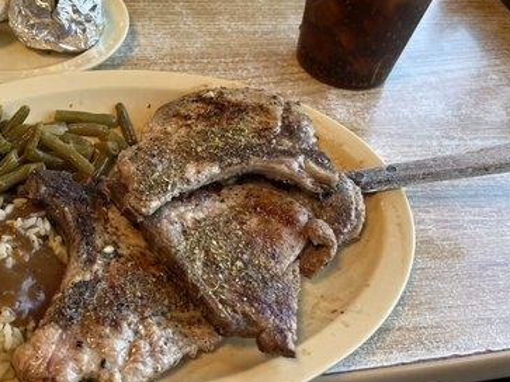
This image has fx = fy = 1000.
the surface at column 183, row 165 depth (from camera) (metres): 0.561
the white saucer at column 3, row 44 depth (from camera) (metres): 0.689
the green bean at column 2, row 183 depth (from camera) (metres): 0.579
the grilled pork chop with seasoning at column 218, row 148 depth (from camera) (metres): 0.572
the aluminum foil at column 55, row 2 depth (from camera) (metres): 0.668
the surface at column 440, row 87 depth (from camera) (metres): 0.702
